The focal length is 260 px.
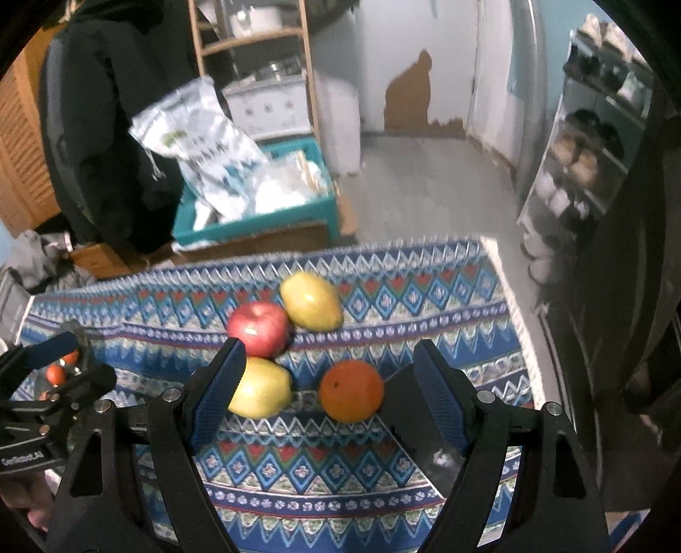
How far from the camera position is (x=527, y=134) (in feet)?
2.739

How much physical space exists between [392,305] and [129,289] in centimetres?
44.0

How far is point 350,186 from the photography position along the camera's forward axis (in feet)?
3.676

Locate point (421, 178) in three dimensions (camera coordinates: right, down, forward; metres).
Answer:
(0.435, -0.457, 1.134)

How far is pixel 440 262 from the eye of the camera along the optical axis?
0.346 m

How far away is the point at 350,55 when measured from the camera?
0.715m

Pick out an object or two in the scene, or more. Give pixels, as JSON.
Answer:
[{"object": "dark glass plate", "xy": [430, 443]}]

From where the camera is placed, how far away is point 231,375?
91 millimetres

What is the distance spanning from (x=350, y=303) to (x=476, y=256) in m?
0.196

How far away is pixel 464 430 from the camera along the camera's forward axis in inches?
2.37

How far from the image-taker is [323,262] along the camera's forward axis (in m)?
0.359

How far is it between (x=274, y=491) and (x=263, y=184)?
1.741 feet

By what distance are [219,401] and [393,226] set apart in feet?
3.084

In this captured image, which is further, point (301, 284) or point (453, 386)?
point (301, 284)

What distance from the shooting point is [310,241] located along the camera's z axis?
569 mm

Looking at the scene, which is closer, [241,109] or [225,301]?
[225,301]

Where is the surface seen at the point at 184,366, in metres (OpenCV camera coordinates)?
(-0.196, 0.124, 0.302)

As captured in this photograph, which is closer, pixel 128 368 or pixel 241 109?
pixel 128 368
